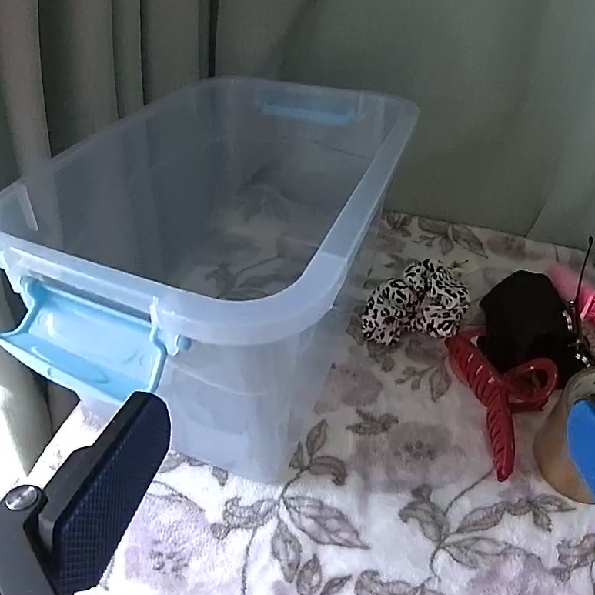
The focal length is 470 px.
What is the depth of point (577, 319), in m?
0.347
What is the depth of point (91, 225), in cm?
29.7
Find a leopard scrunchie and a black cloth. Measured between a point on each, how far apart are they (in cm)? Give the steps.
Leopard scrunchie: pixel (419, 306), depth ≈ 37.3 cm
Black cloth: pixel (523, 322), depth ≈ 35.7 cm
Difference in the image plane ≈ 8.3 cm
Depth difference = 37.3 − 35.7 = 1.6 cm
Total distance = √(difference in the image plane² + depth difference²) = √(8.3² + 1.6²) = 8.5 cm
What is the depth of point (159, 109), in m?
0.346
